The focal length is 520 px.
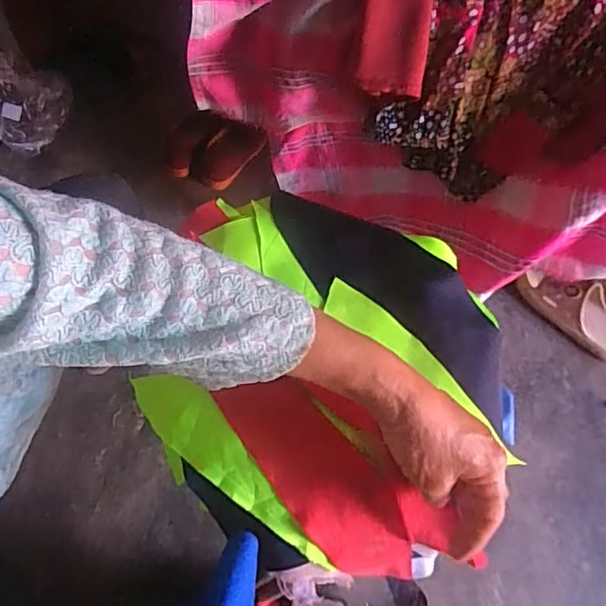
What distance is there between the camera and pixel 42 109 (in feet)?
2.986

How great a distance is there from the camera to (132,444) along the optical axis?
839mm

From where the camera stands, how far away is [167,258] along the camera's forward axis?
0.307 m

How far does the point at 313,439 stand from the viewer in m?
0.465

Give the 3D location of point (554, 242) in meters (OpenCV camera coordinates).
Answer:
(0.285, -0.085, 0.681)

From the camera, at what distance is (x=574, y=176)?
0.619 m

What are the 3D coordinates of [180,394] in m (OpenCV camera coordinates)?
(-0.111, 0.072, 0.461)

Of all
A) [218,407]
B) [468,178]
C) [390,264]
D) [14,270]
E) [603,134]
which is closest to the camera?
[14,270]

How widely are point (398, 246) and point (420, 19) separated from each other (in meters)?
0.231

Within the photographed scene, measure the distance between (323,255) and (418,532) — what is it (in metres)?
0.230

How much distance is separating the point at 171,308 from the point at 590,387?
923 mm

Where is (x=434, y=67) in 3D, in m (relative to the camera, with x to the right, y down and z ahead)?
(0.140, -0.265, 0.567)

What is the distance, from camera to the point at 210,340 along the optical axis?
0.322 meters

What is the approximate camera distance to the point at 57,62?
106.6 cm

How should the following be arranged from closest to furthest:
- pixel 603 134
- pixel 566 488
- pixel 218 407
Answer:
1. pixel 218 407
2. pixel 603 134
3. pixel 566 488

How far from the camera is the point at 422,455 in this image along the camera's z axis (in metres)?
0.375

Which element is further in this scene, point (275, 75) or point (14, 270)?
point (275, 75)

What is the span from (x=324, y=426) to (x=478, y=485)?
12.0 cm

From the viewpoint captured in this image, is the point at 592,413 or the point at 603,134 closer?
the point at 603,134

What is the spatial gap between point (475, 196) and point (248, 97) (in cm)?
32.6

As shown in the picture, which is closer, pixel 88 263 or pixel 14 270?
pixel 14 270

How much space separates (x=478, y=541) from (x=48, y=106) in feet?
3.138

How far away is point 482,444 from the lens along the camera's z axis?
38.7 cm
